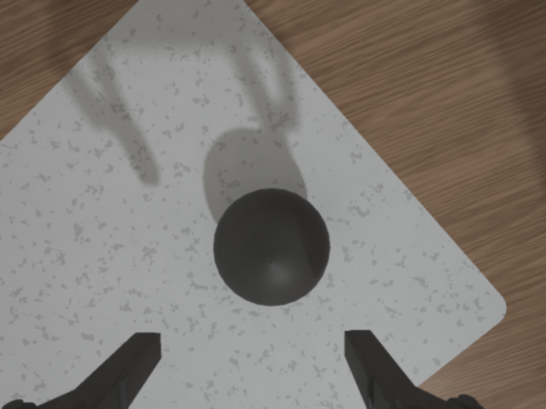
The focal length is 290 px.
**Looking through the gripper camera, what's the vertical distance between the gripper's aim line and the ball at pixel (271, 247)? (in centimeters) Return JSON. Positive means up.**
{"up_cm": 3.9}

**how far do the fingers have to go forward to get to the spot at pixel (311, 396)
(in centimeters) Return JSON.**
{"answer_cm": 8.6}

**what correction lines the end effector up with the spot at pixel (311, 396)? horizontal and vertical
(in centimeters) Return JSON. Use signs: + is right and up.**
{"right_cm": 3.7, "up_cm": -8.7}

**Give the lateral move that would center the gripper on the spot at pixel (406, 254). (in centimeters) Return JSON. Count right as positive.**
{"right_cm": 10.2}

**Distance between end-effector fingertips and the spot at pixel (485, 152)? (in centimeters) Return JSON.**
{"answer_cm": 19.5}

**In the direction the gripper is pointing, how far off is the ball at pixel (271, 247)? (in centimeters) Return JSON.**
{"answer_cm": 1.6}

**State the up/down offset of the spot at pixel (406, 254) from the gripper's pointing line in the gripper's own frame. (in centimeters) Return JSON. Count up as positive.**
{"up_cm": 2.1}

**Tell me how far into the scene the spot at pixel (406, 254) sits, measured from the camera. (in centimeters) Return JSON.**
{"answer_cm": 20.5}

